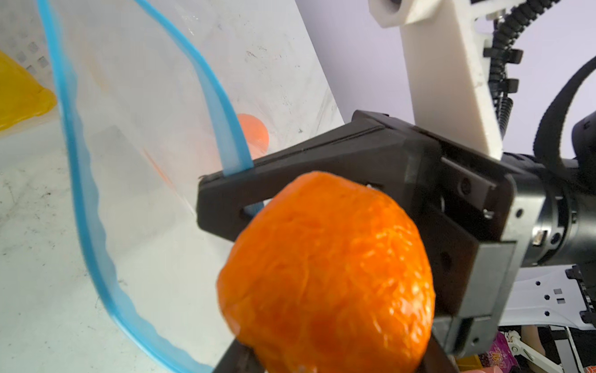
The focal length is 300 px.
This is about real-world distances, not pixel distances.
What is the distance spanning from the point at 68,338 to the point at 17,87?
16.8 cm

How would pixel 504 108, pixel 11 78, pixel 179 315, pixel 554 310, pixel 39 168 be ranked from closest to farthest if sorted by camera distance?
pixel 504 108 < pixel 11 78 < pixel 39 168 < pixel 179 315 < pixel 554 310

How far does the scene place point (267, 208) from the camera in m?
0.08

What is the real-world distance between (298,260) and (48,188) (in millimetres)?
272

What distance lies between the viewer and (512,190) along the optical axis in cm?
8.3

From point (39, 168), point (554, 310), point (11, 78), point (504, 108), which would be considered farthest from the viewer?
point (554, 310)

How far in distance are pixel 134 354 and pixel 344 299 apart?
282mm

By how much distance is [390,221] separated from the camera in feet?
0.24

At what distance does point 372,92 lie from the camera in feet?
2.31

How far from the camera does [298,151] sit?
0.403 ft

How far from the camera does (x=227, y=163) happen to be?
0.12 m

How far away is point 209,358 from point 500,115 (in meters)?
0.33

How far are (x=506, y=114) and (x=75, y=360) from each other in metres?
0.32

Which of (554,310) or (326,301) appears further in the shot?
(554,310)

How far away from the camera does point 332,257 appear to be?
0.218 feet

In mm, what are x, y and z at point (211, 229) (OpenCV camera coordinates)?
(-31, 14, 118)

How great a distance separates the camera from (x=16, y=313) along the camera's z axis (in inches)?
9.23

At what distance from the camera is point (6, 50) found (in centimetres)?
25.8

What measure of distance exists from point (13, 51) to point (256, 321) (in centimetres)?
31.5

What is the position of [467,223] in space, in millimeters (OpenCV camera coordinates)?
(59, 12, 99)

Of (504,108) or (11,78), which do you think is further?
(11,78)

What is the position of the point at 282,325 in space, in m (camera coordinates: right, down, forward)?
(-0.003, 0.027, 0.067)
